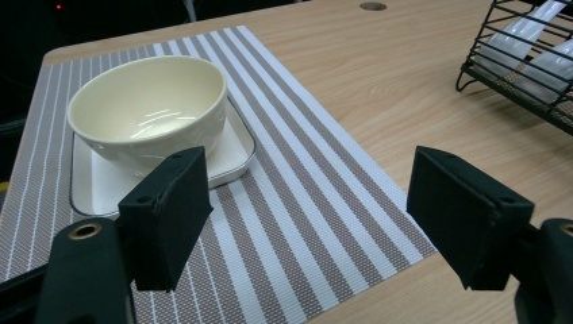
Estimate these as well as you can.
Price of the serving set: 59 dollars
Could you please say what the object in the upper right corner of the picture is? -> A black wire rack
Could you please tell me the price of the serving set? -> The serving set costs 59 dollars.
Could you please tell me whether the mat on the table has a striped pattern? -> Yes, the mat has a striped pattern.
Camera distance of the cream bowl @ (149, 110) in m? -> 0.282
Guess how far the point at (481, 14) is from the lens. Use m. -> 0.503
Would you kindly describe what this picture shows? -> A gripper's dark jaws reach over a wooden table where a cream bowl sits on a white tray on a mat, with a black wire rack off to one side.
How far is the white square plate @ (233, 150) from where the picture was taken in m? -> 0.277
